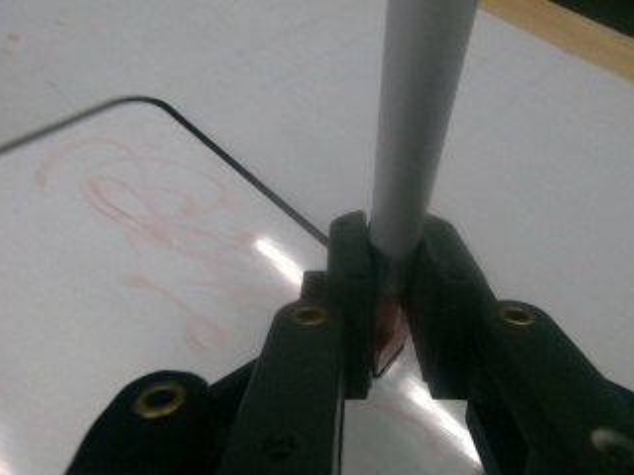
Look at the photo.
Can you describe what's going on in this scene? A dark gripper is holding a grey, cylindrical object that looks like a marker, upright over a glossy white board with a dark edge. The board has faint reddish scribbles and smudges on it, and it lies on a larger pale surface.
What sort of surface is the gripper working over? It is working over a shiny white board with a dark border, resting on a pale surface.
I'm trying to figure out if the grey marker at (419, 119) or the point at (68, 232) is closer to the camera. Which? the grey marker at (419, 119)
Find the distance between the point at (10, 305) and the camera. 14.0 cm
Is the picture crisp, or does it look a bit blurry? A bit soft and blurry.
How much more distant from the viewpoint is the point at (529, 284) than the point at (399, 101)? 8.7 cm
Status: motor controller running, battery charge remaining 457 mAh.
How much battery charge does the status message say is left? 457 mAh
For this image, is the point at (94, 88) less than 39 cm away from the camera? yes
